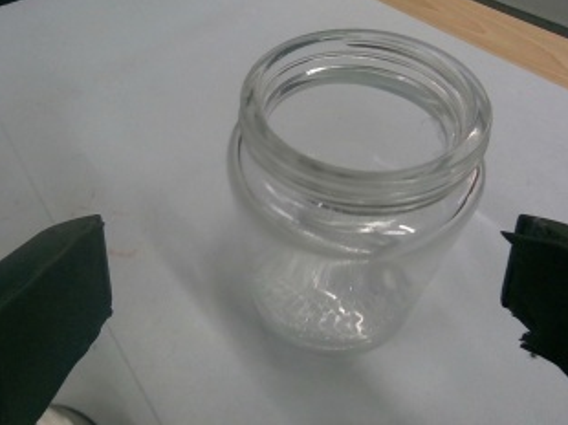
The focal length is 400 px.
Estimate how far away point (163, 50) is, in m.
0.298
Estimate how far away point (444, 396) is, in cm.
15.1
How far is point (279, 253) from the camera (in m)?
0.191
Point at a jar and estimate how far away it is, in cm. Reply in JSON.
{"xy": [360, 143], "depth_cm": 23.5}
